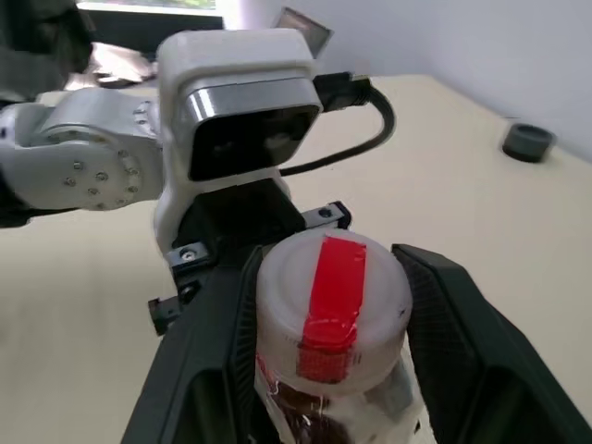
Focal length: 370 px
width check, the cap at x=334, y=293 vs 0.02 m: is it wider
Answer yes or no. Yes
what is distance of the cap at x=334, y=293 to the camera It's 0.081 m away.
